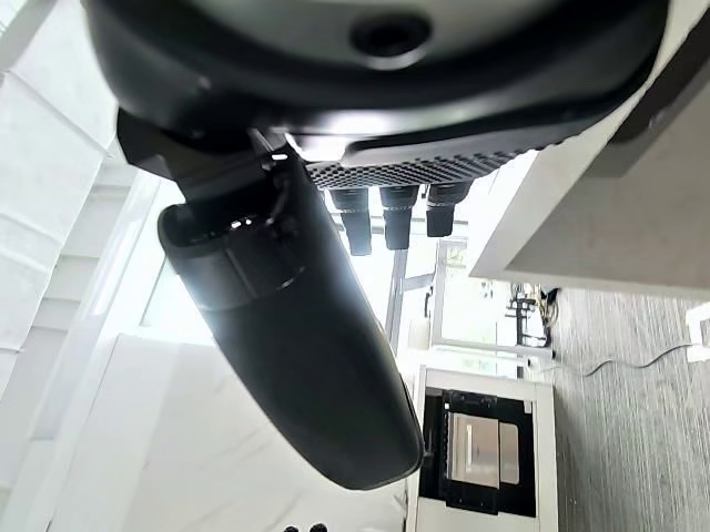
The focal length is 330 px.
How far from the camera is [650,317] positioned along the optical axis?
113.8 cm

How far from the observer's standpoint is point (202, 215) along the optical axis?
2.38 inches

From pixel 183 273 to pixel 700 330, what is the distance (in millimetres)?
1345

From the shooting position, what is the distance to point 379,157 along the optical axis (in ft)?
0.197

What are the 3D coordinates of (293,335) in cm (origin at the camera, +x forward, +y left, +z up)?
(6.5, 1.2, -1.2)

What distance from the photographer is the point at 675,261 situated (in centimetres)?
56.4

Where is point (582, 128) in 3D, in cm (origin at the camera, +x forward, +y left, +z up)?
(5.5, -3.8, 2.5)

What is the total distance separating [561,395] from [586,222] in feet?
4.765

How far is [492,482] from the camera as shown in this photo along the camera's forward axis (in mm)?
1538

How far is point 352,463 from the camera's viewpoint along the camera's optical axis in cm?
8.3

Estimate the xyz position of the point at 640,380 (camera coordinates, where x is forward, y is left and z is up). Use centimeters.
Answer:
(115.7, -100.0, -36.4)

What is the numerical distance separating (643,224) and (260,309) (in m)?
0.754

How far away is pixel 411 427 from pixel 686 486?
137.4cm

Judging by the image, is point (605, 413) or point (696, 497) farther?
point (605, 413)

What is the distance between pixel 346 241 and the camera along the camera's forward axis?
16.7 cm

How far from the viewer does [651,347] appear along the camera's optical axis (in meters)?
1.117

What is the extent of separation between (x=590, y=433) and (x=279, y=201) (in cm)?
184.1

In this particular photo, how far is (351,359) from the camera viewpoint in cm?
6.9

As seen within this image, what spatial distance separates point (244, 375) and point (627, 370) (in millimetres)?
1590

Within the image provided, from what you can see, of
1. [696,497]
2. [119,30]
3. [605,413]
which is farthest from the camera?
[605,413]

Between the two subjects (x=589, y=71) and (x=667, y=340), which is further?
(x=667, y=340)

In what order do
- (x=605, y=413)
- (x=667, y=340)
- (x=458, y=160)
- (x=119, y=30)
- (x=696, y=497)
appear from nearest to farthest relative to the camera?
1. (x=119, y=30)
2. (x=458, y=160)
3. (x=696, y=497)
4. (x=667, y=340)
5. (x=605, y=413)

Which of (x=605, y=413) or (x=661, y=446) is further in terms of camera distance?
(x=605, y=413)
